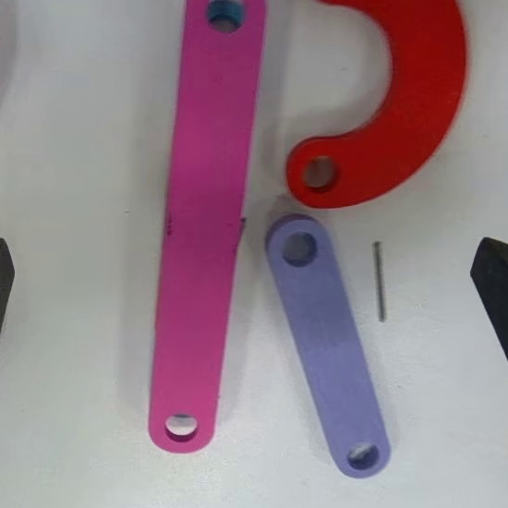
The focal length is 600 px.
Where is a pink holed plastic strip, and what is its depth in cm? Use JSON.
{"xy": [226, 0], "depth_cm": 14.3}
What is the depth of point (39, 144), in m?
0.159
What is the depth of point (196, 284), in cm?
16.3
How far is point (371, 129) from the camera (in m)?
0.155
